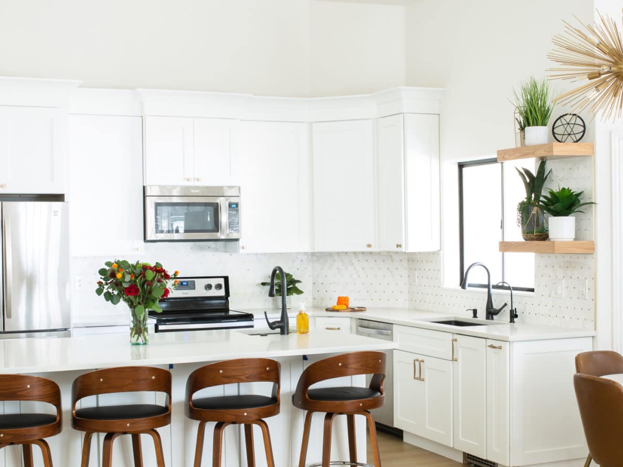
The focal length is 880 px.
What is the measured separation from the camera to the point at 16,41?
269 inches

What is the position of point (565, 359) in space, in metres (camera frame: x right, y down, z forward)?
(1.57, 0.78, 5.35)

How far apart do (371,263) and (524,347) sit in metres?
2.51

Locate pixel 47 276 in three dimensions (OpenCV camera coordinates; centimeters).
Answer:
(-184, 30, 623)

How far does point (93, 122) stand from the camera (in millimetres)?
6728

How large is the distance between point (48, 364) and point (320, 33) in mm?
4306

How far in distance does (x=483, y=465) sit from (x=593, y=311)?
1.24 metres

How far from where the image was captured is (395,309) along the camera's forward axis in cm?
734

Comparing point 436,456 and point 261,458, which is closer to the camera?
point 261,458

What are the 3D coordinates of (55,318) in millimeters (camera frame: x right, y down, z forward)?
(-1788, 601, 6225)

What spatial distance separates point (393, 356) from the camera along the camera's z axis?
654cm

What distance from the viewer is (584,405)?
411cm

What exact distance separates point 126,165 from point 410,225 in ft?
7.30

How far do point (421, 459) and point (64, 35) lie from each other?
13.8ft

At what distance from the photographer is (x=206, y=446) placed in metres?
4.83

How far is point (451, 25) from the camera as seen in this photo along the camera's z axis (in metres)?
6.79

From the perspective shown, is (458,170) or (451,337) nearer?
(451,337)

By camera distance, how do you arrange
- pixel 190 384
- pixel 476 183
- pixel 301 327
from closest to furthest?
1. pixel 190 384
2. pixel 301 327
3. pixel 476 183

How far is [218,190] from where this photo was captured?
23.0ft

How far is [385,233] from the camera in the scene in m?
7.00

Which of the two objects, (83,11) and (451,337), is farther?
(83,11)

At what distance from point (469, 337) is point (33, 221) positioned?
3100 millimetres

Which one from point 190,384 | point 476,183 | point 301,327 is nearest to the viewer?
point 190,384
